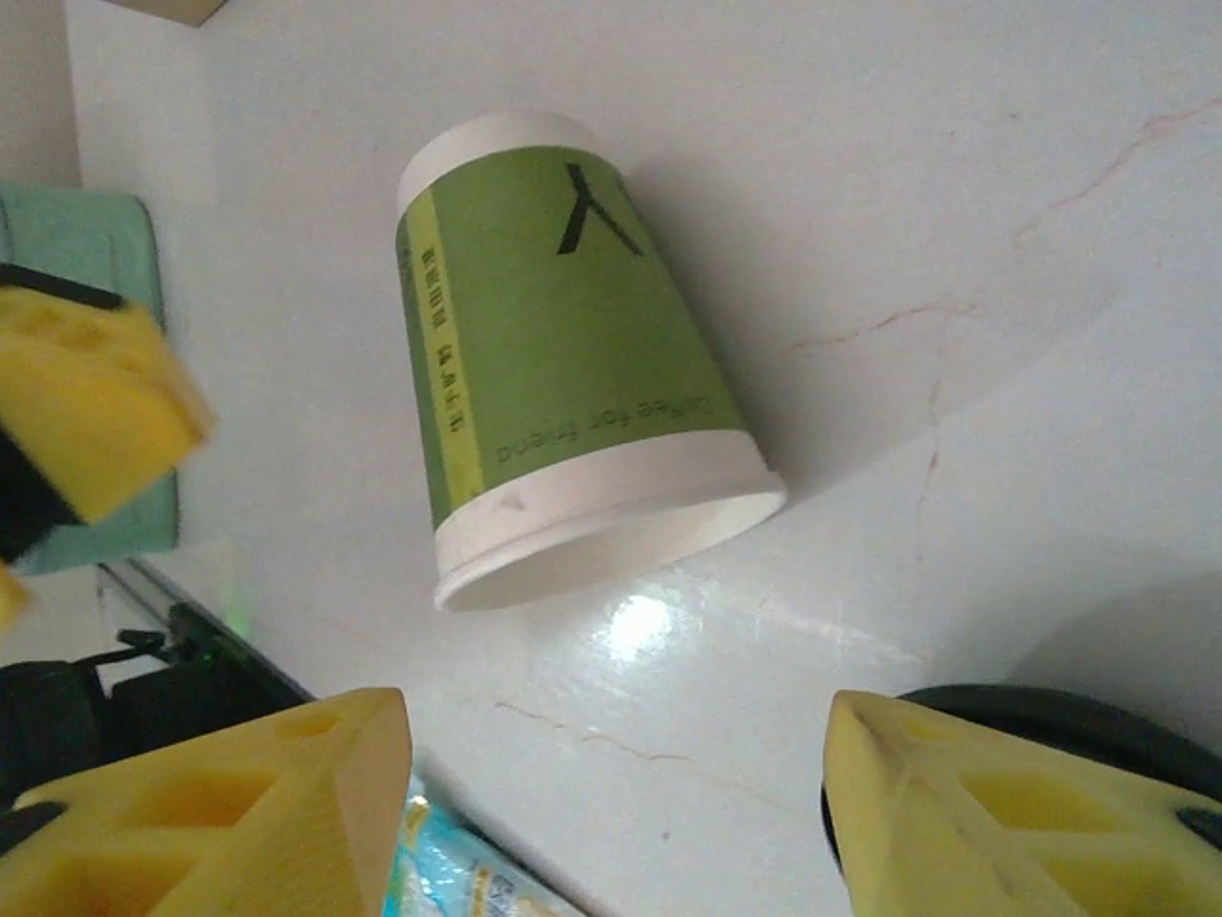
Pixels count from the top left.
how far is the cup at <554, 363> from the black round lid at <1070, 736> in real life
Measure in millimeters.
122

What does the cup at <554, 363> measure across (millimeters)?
68

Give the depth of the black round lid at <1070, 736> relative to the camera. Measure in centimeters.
13.9

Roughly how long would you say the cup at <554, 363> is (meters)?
0.130

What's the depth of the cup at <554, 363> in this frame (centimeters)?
15.6

